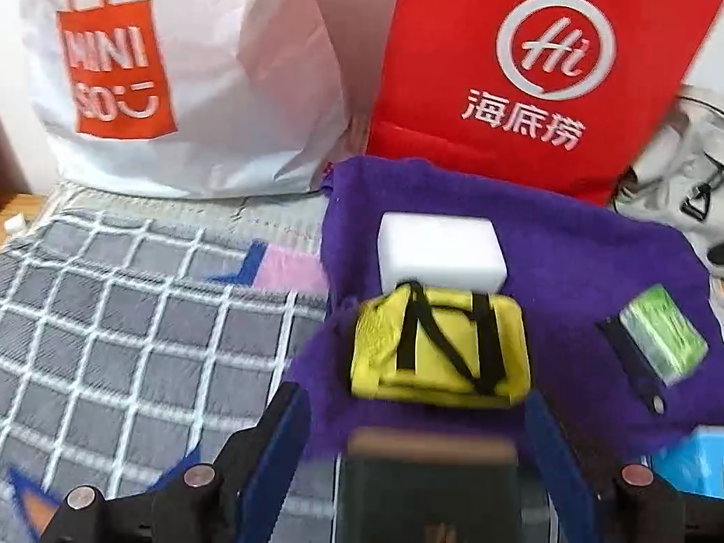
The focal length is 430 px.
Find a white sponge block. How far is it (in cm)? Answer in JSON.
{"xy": [443, 250], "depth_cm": 27.7}
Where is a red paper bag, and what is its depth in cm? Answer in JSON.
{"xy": [538, 33], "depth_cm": 24.9}
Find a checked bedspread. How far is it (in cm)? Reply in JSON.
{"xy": [96, 327], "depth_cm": 21.4}
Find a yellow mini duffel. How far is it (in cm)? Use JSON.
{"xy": [440, 348], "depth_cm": 24.3}
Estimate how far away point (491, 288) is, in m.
0.284
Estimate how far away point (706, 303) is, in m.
0.336
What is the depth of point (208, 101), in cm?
20.1
